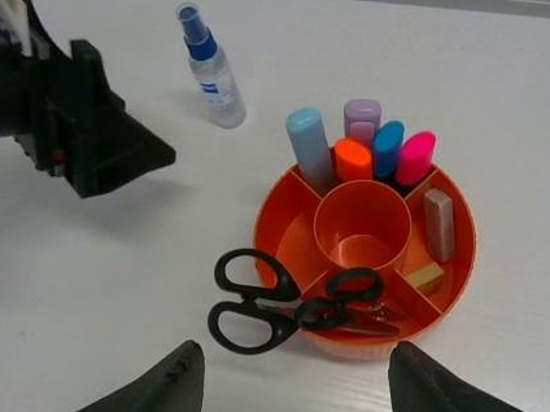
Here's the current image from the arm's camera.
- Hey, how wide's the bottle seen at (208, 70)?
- Just about 3.0 cm.
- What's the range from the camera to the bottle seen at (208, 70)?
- Around 41.5 cm.
